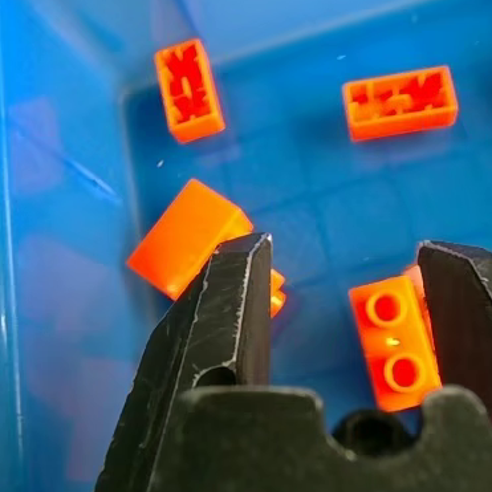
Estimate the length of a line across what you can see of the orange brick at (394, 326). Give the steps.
Physical size ≈ 3.4 cm
Edges: (382, 280), (415, 405)
Size in pixels = √((415 - 382)² + (405 - 280)²) = 129 px
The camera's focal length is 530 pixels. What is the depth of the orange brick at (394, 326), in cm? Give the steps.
Depth = focal length × physical size / size in pixels = 530 × 3.4 / 129 = 14.0 cm
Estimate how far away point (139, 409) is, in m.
0.065
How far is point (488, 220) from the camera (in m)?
0.169
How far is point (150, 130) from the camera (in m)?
0.195
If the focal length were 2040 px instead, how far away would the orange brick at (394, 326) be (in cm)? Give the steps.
Depth = focal length × physical size / size in pixels = 2040 × 3.4 / 129 = 53.8 cm
